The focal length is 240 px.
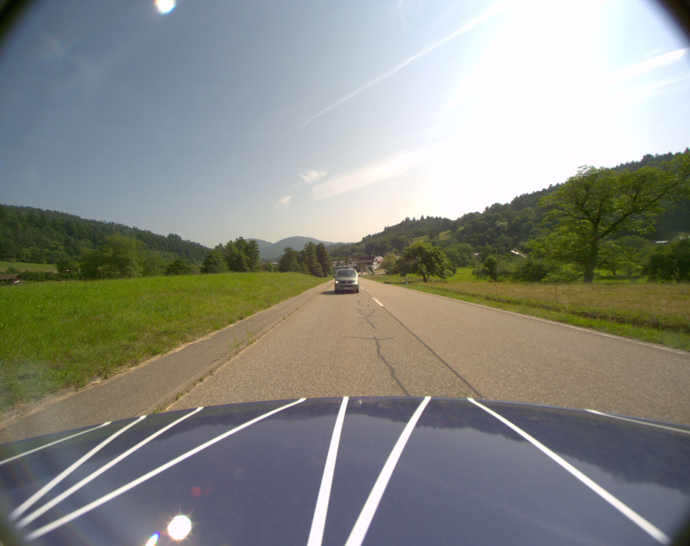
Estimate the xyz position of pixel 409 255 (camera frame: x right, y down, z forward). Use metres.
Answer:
(8.69, -2.76, 33.66)

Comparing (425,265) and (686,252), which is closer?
(425,265)

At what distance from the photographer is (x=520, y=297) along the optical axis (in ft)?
39.5

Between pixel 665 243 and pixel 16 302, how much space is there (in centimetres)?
7033

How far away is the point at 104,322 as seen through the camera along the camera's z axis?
5773 millimetres

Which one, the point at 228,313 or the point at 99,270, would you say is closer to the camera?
the point at 228,313

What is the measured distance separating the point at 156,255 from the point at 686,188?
3006 inches

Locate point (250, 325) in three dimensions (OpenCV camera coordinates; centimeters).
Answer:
(-311, 163, 791)

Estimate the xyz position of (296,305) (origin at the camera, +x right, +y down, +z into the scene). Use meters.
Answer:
(-2.55, 1.54, 12.43)

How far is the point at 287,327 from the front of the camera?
7.73 meters

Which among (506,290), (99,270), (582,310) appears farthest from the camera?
(99,270)

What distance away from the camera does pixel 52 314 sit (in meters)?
5.71

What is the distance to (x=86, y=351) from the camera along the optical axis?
443cm

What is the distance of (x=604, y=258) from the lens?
2163 centimetres

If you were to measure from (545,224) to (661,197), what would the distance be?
22.7ft

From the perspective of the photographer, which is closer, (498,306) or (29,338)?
(29,338)

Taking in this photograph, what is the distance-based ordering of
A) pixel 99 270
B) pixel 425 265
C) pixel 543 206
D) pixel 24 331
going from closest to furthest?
pixel 24 331, pixel 543 206, pixel 425 265, pixel 99 270

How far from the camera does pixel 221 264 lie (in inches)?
3092

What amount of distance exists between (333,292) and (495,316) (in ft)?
47.2

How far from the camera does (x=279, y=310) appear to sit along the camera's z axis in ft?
36.3

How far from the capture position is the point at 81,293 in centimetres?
798

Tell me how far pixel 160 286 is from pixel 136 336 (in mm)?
6271

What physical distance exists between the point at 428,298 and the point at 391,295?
3.06 m
